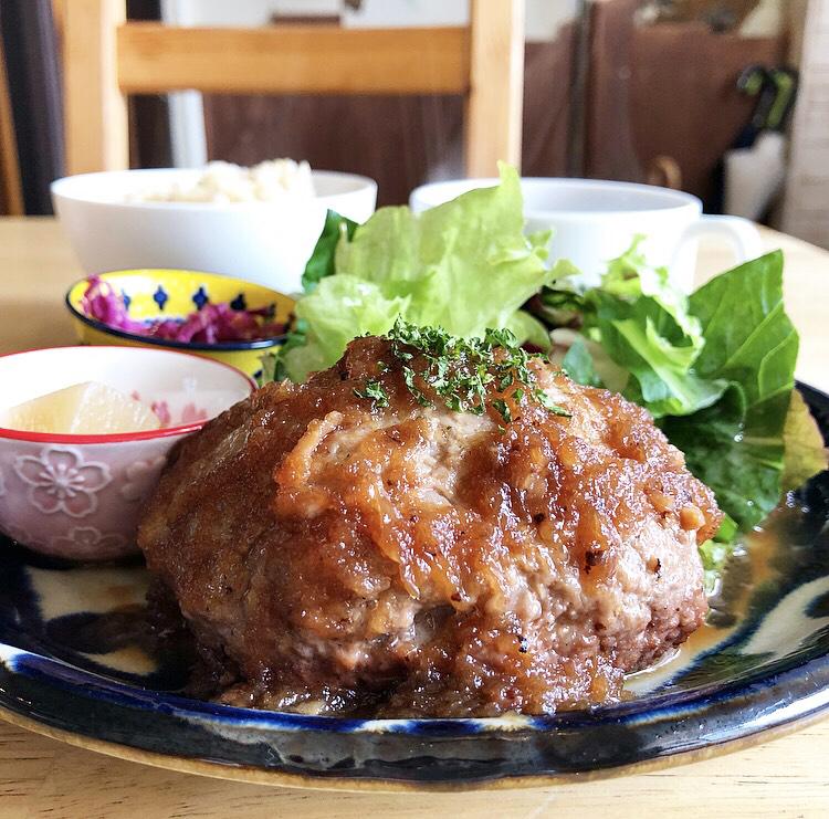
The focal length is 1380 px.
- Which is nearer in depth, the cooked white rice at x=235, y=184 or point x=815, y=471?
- Point x=815, y=471
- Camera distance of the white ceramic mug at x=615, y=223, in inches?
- Approx. 18.5 in
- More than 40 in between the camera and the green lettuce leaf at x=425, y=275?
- No
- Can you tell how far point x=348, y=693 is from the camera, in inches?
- Approx. 12.4 in
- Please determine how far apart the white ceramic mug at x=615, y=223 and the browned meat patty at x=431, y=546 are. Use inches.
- Approx. 7.8 in
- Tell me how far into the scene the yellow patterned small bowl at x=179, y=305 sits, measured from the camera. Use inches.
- Approx. 19.0 in
